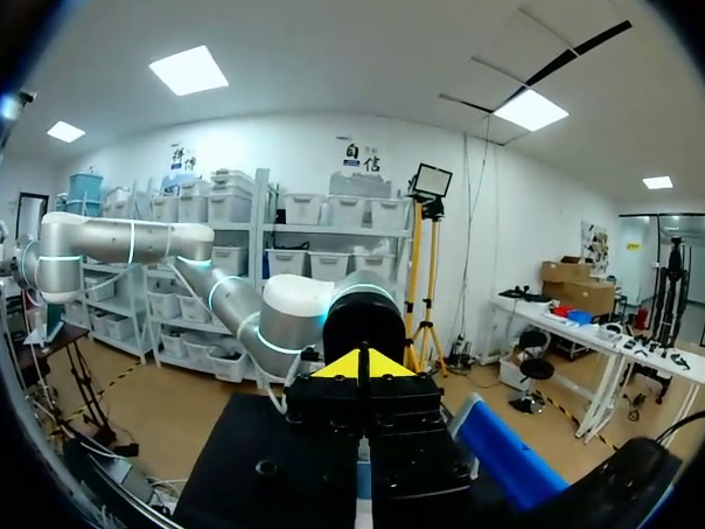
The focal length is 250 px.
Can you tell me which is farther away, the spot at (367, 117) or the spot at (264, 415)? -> It's the spot at (367, 117).
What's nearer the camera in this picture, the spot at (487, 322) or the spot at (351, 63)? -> The spot at (351, 63) is nearer.
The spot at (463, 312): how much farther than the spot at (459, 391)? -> The spot at (463, 312) is 0.64 m farther back.
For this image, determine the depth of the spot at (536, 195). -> The depth is 2.52 m.
